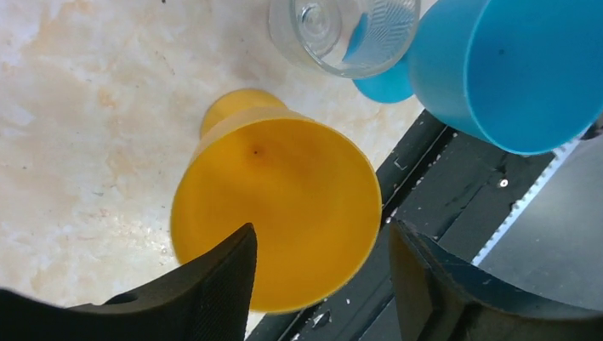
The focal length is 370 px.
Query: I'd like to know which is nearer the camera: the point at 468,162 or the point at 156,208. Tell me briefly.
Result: I'd say the point at 156,208.
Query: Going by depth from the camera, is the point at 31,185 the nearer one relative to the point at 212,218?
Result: no
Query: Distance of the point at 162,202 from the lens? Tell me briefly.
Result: Approximately 300 mm.
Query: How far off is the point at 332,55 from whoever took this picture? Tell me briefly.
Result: Somewhere near 293 mm.
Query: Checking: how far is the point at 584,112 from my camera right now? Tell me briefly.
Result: 163 mm.
